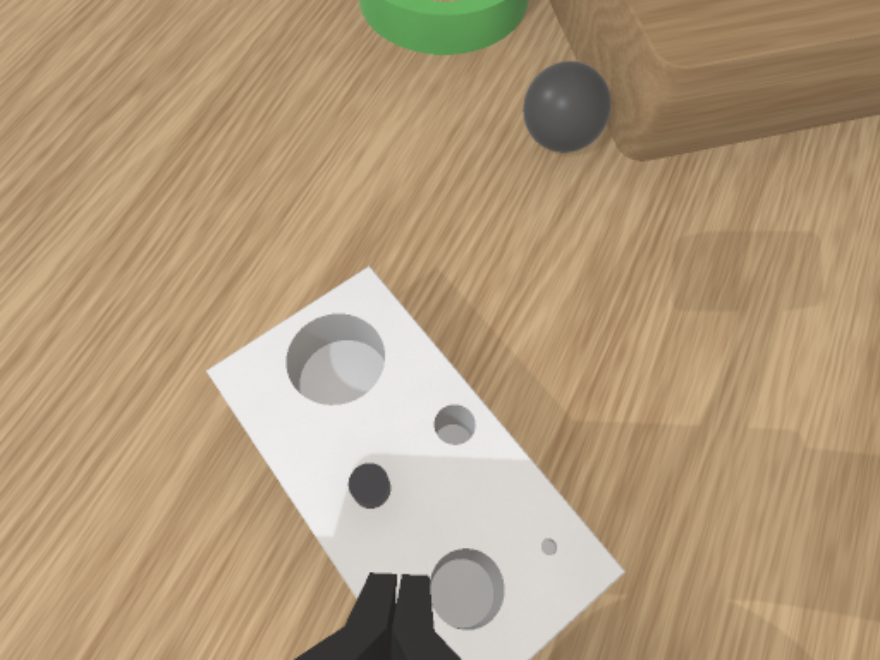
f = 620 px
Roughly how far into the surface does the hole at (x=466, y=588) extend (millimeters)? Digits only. 36
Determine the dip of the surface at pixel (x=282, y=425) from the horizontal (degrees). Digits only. 0
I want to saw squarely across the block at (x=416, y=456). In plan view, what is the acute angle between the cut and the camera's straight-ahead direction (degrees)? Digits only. 52
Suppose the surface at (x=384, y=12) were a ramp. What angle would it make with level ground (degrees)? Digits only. 90
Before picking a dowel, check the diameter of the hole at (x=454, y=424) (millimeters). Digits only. 13
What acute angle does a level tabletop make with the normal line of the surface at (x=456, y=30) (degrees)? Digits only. 0
